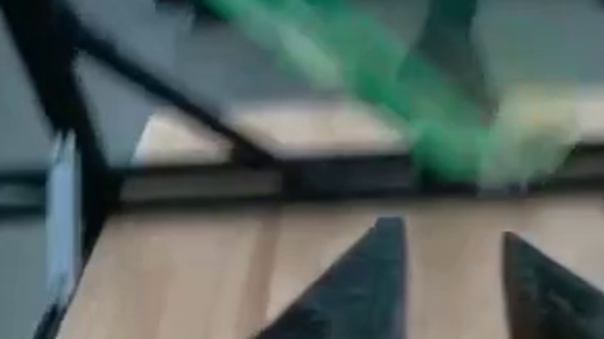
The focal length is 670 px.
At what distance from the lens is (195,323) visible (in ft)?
2.014

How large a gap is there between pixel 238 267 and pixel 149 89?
0.186 meters

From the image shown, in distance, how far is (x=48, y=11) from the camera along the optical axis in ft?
1.890

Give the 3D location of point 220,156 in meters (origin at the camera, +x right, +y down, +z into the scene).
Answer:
(-0.088, -0.016, 0.764)

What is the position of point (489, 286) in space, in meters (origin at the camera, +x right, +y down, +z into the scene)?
(0.169, 0.105, 0.593)

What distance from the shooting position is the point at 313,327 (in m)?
0.070

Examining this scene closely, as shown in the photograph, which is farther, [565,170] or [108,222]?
[108,222]

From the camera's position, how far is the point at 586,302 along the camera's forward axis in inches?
2.86

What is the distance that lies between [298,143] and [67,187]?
25.2 cm

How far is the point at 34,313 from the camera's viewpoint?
0.652 m

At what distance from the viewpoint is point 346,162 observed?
2.369 ft

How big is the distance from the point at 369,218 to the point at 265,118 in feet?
0.722

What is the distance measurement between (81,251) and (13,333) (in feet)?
0.331

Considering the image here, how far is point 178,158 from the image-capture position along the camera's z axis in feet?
2.529

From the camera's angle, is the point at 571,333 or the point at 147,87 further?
the point at 147,87

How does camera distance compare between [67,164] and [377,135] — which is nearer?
[67,164]

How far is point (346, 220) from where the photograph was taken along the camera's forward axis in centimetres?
68.4
